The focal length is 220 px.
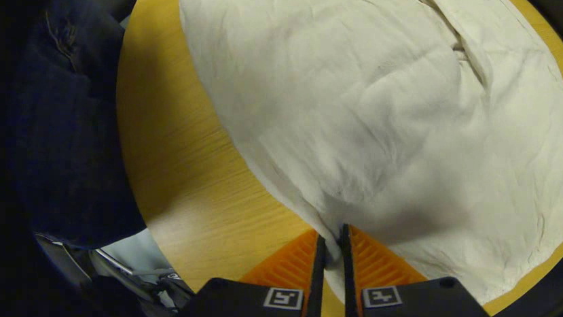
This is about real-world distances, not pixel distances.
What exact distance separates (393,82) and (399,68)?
0.01m

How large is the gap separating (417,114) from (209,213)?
0.510 feet

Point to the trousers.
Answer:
(372, 90)

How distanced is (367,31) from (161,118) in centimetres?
16.6

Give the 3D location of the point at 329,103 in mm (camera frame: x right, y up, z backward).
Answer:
(27, 36, -119)

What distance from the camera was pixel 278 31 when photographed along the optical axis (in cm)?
12.5

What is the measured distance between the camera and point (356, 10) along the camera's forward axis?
0.12 m

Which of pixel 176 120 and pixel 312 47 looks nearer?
pixel 312 47

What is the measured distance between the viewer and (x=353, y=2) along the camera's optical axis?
4.54 inches

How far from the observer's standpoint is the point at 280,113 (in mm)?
128

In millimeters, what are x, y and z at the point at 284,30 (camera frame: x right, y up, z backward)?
(-3, 97, -124)

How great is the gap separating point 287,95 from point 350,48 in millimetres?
53

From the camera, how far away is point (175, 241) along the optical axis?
0.503 feet

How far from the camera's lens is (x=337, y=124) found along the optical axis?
119mm

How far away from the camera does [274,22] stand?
124 mm

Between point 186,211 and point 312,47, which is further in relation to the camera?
point 186,211

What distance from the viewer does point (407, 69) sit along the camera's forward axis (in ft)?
0.36
